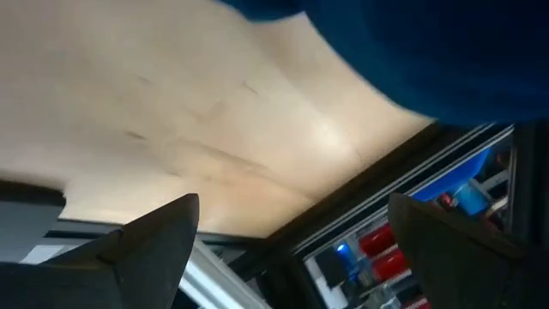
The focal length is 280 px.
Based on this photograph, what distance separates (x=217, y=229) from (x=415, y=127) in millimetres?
158

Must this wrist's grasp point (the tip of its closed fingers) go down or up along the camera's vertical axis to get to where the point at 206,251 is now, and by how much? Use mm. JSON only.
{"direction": "down", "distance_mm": 47}

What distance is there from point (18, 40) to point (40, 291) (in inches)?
2.22

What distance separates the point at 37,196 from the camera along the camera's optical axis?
3.95 inches

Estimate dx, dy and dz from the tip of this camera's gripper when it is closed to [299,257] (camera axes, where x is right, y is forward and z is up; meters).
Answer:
(0.013, 0.128, -0.068)

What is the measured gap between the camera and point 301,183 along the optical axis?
0.190m

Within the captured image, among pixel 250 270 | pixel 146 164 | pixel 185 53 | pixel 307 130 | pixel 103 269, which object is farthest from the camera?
pixel 250 270

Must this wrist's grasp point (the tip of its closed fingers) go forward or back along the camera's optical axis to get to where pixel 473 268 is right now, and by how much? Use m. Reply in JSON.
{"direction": "back", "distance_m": 0.040}

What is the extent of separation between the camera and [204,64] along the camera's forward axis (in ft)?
0.288

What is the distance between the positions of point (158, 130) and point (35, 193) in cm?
5.0

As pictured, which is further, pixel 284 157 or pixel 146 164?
pixel 284 157

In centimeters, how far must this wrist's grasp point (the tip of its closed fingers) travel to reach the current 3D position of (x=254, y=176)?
5.2

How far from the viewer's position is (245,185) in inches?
6.31

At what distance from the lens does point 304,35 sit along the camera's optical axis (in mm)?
95

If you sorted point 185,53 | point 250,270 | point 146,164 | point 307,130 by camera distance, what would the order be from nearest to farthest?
point 185,53, point 146,164, point 307,130, point 250,270

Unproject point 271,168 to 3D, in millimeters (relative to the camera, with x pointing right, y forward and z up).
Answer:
(0, 157, -7)

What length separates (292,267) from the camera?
0.230 metres

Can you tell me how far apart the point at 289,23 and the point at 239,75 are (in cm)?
2.4

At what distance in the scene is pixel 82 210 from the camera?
4.66 inches

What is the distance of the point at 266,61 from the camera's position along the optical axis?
3.82 inches

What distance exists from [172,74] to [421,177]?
20.1cm

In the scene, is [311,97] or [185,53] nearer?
[185,53]

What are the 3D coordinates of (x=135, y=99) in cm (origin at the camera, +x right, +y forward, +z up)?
(-4.3, 8.7, 1.8)

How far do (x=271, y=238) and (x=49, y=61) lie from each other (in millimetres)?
205

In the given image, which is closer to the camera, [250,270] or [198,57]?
[198,57]

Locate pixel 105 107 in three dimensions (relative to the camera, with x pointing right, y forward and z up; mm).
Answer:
(-51, 85, 15)

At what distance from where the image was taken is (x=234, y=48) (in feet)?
0.288
